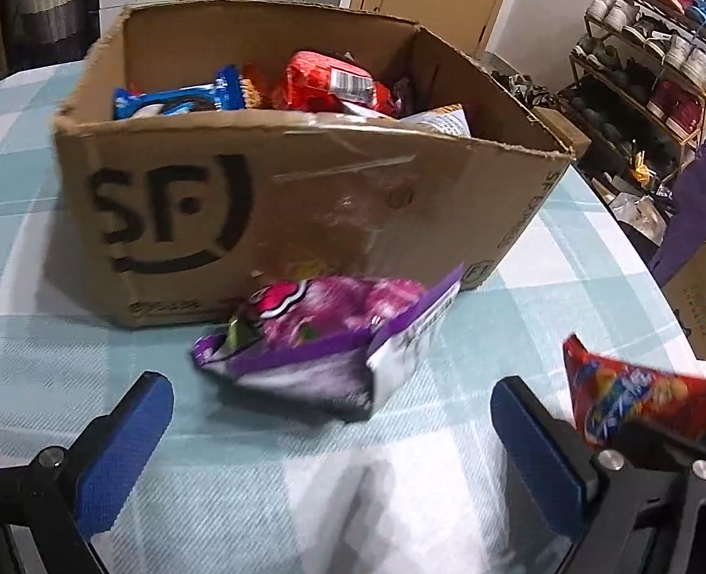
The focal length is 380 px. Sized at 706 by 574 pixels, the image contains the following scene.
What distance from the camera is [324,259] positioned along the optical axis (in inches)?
5.73

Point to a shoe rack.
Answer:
(659, 61)

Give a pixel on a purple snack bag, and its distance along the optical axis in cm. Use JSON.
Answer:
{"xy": [329, 347], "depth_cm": 11.2}

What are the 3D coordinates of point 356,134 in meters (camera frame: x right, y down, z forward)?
(0.001, -0.043, 0.103)

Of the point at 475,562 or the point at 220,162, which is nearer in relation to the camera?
the point at 220,162

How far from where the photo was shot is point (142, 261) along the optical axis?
119 mm

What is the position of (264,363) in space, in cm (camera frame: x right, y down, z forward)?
(-2.6, 2.3, 11.1)

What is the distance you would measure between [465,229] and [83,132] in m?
0.14

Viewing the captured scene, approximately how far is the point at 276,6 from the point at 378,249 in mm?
162

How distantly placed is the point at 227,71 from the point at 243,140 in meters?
0.11

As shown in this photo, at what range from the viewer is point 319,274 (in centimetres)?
15.2

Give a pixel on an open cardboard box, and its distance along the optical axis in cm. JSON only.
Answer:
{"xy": [279, 212], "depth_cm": 12.0}

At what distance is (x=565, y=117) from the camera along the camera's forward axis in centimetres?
138.3

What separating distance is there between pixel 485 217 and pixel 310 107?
0.337ft

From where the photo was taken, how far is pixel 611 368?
0.14 metres

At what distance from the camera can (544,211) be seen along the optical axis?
289 mm

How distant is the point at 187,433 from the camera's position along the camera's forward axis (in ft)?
0.45

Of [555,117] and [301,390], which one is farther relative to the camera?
[555,117]

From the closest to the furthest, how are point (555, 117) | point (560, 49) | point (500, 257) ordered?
point (500, 257) → point (555, 117) → point (560, 49)

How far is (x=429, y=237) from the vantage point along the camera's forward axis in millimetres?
152
